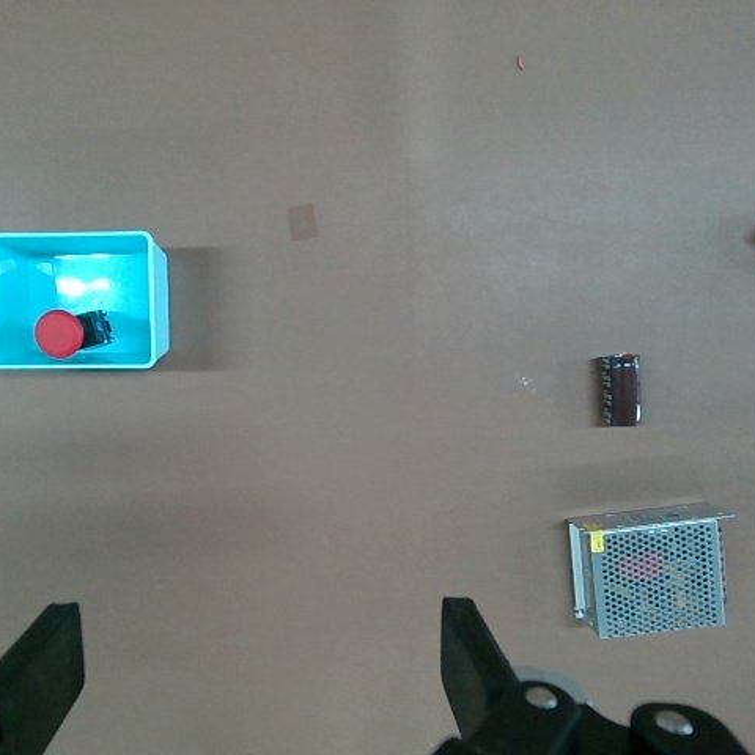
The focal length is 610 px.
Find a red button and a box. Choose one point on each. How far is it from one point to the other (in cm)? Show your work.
Red button: pixel (58, 334), depth ≈ 47.5 cm
Box: pixel (73, 271), depth ≈ 55.5 cm
Gap in the image plane ≈ 6.7 cm
Depth gap = 55.5 − 47.5 = 8.0 cm
Total distance = √(gap in the image plane² + depth gap²) = √(6.7² + 8.0²) = 10.4 cm
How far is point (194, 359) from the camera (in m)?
0.558
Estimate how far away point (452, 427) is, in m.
0.556
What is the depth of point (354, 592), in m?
0.574
